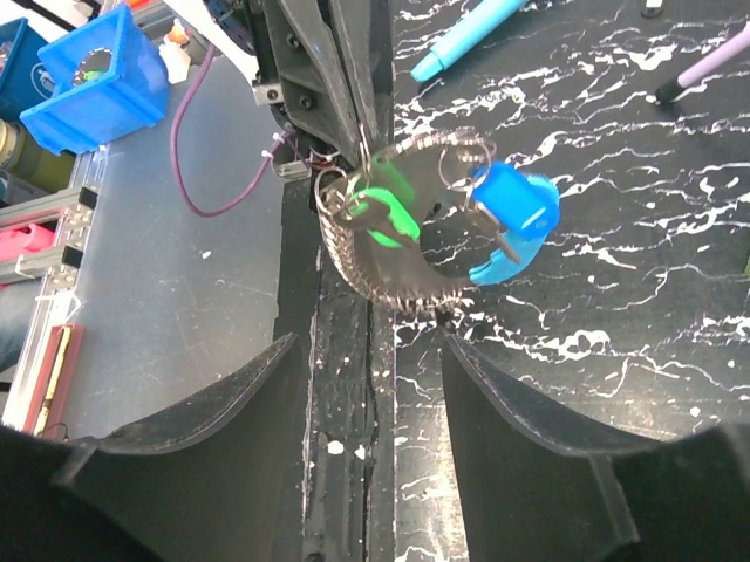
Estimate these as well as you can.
Suppose the blue clasp seen at (513, 217) and the light green key seen at (381, 213) switched positions. On which side of the light green key seen at (381, 213) would the blue clasp seen at (513, 217) then be, right or left?
left
If the blue clasp seen at (513, 217) got shoved away from the light green key seen at (381, 213), would it move to the right from the camera's view?
yes
